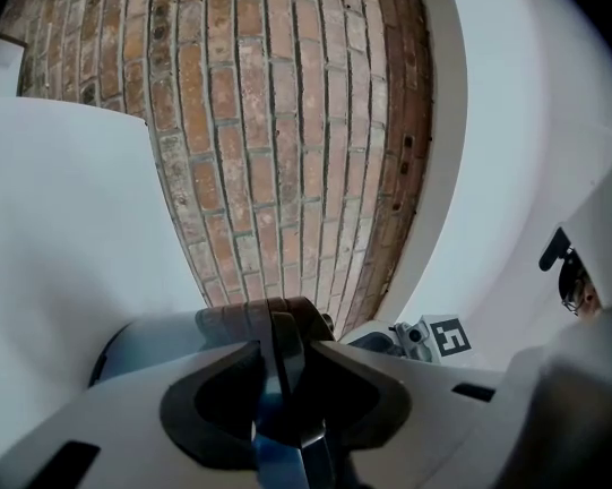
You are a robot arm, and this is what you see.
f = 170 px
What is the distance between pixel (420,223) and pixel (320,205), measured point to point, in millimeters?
329 mm or so.
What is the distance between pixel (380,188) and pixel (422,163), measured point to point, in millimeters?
180 mm or so.
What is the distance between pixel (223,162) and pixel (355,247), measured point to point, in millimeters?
430 mm or so.
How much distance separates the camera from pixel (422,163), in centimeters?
Somewhere near 46.8 cm.
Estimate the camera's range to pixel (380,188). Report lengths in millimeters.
About 462 mm.
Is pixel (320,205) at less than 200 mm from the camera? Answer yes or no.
no
